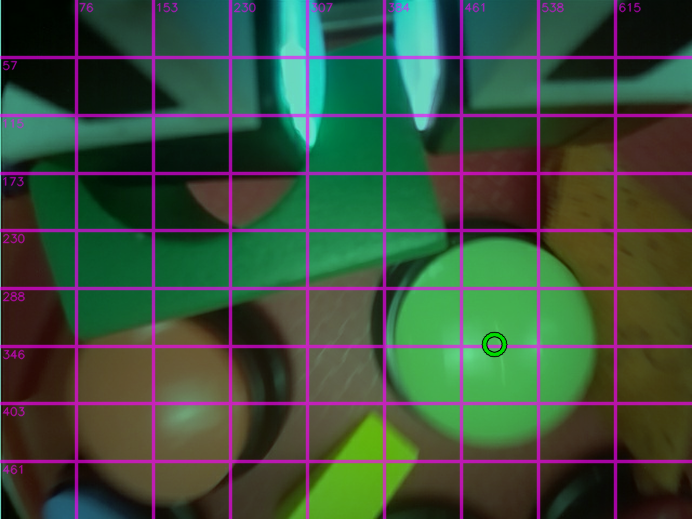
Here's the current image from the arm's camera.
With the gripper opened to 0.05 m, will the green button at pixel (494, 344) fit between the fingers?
nope
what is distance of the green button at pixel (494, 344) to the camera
About 0.116 m.
